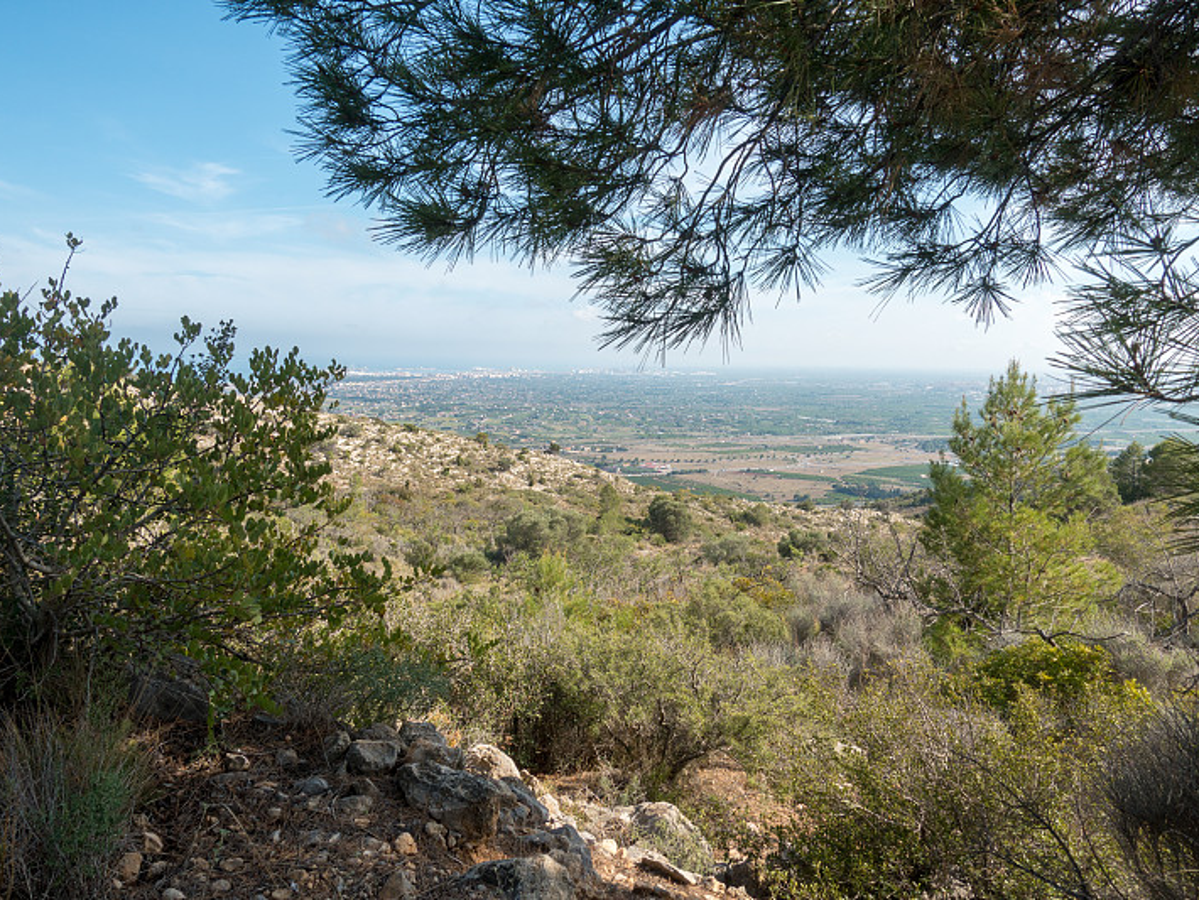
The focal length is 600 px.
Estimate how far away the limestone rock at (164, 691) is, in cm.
254.7
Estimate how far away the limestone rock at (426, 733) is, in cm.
296.9
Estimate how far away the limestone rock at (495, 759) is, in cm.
324.4
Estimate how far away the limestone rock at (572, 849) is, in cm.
232.6
